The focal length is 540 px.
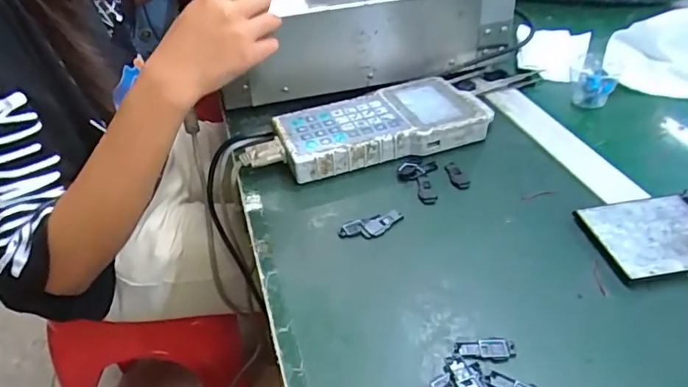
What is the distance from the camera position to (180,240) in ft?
2.219

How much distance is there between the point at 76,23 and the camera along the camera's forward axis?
577mm

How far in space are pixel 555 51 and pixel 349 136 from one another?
37.5 cm

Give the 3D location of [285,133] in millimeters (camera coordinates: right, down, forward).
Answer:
(-58, -59, 530)

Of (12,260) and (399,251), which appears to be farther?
(12,260)

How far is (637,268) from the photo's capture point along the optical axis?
39.1 cm

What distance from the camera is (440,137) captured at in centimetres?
53.2

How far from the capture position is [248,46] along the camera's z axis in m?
0.493

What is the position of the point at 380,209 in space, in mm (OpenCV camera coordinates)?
(32, 14, 470)

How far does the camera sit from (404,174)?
0.510 meters

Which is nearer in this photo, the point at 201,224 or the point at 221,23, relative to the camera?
the point at 221,23

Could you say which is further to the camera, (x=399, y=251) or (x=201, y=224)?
(x=201, y=224)

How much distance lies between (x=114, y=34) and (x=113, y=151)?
25.4 centimetres

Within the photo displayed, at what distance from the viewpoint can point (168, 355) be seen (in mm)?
815

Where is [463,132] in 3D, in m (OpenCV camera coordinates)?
(0.119, -0.060, 0.535)

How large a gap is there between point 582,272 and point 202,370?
2.064 ft

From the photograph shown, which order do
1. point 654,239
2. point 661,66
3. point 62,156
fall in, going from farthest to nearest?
point 661,66, point 62,156, point 654,239

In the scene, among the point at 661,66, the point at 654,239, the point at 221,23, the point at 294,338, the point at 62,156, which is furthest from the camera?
the point at 661,66

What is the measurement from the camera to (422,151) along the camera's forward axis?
533 mm

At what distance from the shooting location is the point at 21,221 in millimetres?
503

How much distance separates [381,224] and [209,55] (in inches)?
8.91

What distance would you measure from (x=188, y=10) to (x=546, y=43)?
479 mm

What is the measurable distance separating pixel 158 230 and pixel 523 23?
0.558 m
